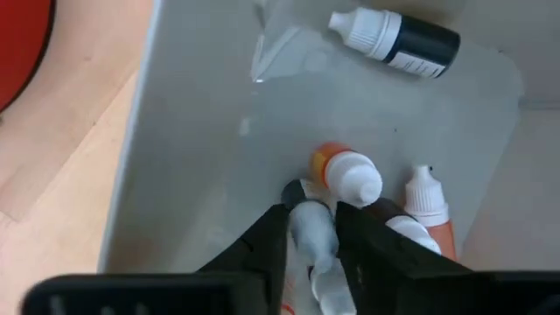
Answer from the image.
Please determine how far apart pixel (17, 123) and pixel (341, 198) are. Answer in centimeters.
=> About 14.5 centimetres.
Pixel (282, 172) to pixel (503, 50), how far? Answer in centimeters.
=> It's about 11.2 centimetres.
What depth does the camera see pixel (503, 50) at? Answer in centimeters.
=> I'd say 12.4 centimetres.
